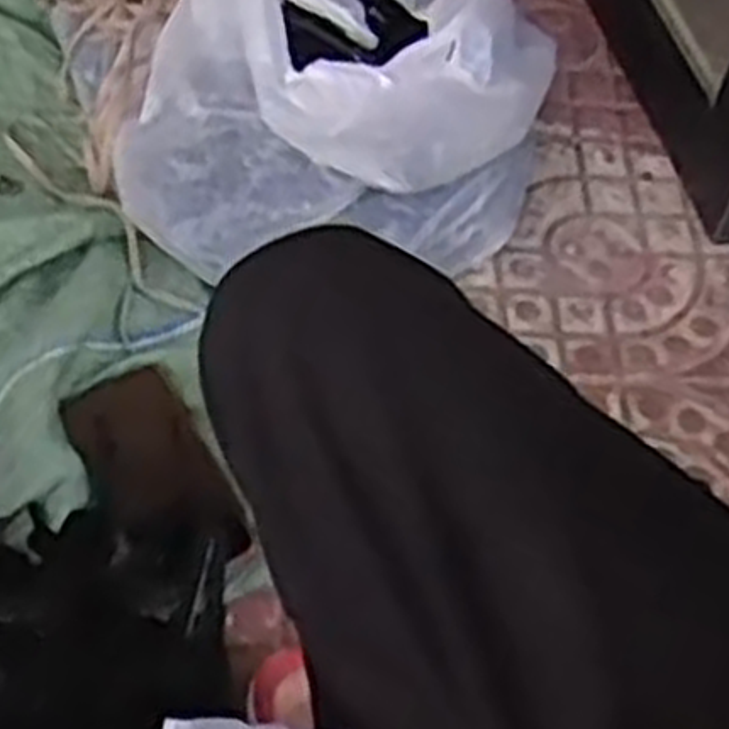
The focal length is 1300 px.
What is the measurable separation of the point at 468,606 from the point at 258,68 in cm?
55.9

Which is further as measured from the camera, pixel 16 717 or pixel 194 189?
pixel 194 189

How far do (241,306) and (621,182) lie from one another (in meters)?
0.739

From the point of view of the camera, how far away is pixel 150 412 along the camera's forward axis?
3.074 feet

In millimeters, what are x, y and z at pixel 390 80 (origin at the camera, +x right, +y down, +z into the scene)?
(17, -186, 837)

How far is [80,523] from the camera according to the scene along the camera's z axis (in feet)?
2.800

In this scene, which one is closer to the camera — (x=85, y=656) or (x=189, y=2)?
(x=85, y=656)

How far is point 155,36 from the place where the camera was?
0.996m

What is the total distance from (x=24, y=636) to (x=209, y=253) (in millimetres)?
360

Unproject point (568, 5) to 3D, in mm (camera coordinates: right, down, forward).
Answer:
(203, -355, 1265)

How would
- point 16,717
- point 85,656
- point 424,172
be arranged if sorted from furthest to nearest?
1. point 424,172
2. point 85,656
3. point 16,717

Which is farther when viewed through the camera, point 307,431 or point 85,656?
point 85,656

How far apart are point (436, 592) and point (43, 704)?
0.265 m

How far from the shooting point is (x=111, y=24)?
1047 millimetres

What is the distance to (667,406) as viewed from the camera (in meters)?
1.002

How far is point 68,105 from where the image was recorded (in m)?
1.082

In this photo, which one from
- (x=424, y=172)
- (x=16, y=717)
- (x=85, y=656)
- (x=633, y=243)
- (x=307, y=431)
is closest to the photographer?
(x=307, y=431)

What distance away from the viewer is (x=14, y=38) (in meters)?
1.082

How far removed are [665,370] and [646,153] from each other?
235mm

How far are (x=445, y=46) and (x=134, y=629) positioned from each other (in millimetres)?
428

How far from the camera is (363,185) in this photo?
37.19 inches

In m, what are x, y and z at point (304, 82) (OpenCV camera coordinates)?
(-0.040, -0.188, 0.846)

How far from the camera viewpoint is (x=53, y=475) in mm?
883
